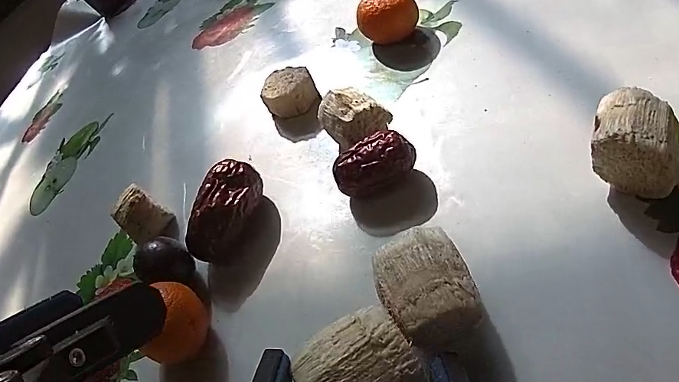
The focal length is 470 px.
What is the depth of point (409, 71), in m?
0.216
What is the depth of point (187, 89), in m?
0.292
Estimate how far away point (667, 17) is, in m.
0.176
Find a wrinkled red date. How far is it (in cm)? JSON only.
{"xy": [230, 194], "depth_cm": 18.2}
